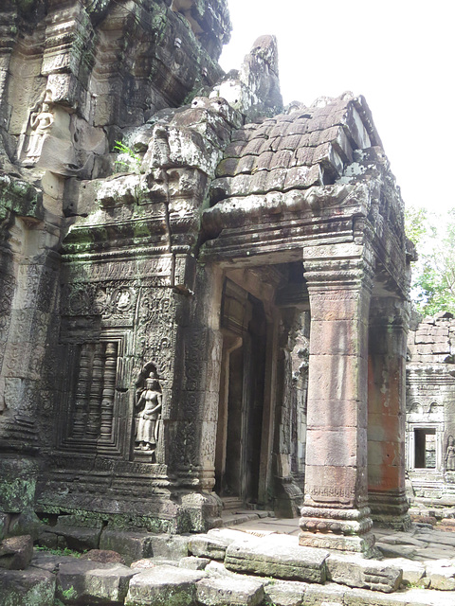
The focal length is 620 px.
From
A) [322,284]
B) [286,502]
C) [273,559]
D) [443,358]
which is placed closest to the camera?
[273,559]

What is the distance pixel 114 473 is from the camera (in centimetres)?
682

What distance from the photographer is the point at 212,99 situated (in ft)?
26.5

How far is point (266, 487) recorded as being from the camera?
889 centimetres

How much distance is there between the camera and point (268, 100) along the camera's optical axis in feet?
31.3

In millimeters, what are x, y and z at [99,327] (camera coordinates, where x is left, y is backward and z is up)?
(1550, -7438, -292)

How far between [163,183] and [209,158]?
2.05ft

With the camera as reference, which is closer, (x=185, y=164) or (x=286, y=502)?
(x=185, y=164)

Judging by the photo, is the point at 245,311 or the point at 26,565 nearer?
the point at 26,565

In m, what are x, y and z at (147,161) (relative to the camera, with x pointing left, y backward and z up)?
(0.96, -7.40, 1.70)

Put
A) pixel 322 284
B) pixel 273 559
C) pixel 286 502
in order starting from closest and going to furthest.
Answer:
pixel 273 559 < pixel 322 284 < pixel 286 502

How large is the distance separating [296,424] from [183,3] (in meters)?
7.91

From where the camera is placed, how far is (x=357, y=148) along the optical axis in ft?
25.0

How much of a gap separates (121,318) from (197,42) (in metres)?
5.34

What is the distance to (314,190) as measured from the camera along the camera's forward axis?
21.2ft

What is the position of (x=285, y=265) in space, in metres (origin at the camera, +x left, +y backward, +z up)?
(-0.90, -9.49, 0.58)

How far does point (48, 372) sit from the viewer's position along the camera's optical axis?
24.5ft

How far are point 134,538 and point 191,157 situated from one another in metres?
4.16

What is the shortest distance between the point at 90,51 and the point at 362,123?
12.7 feet

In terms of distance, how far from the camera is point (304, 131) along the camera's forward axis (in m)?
7.36

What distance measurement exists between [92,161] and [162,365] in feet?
10.4

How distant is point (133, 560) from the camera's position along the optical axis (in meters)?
6.13

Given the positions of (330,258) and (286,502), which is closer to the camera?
(330,258)
